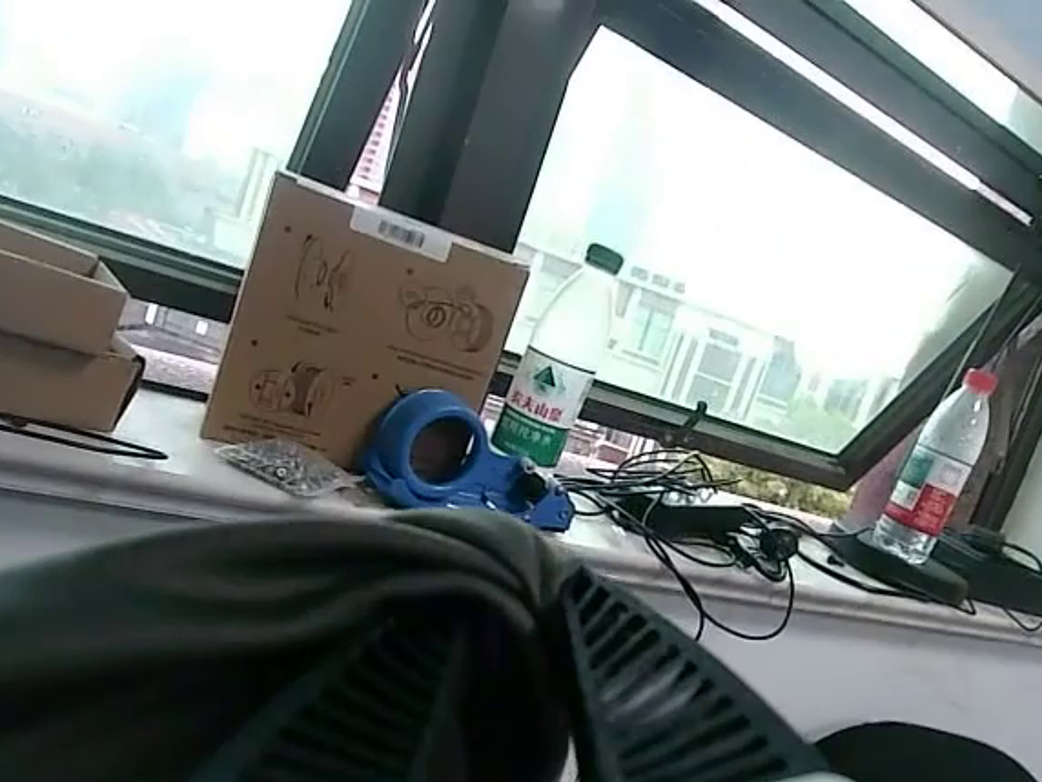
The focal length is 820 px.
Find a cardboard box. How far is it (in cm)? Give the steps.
Pixel: (359, 336)
Opposite edges: (237, 302), (486, 385)
Apparent size = sqrt((486 - 237)^2 + (385 - 302)^2) = 262 px
True size: about 18.8 cm
Depth = focal length * true size / apparent size = 820 * 18.8 / 262 = 58.8 cm
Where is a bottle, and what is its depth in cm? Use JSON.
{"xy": [560, 349], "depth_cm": 71.5}
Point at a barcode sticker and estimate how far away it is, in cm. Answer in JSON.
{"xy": [401, 236], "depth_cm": 59.8}
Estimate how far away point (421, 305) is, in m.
0.62
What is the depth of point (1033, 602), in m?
1.01
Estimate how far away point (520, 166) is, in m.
0.71
